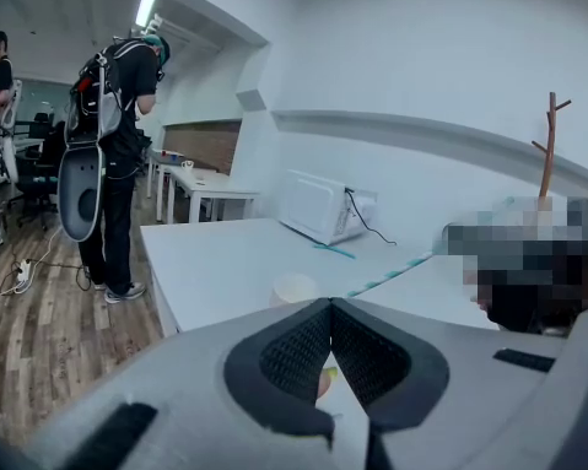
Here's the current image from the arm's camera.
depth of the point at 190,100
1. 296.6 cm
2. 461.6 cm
1
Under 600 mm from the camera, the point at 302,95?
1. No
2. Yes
1
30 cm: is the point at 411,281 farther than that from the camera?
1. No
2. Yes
2
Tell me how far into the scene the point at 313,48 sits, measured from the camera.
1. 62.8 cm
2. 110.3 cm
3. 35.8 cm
2
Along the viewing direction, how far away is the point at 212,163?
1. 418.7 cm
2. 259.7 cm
2
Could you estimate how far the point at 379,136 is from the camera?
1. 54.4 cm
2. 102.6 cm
2
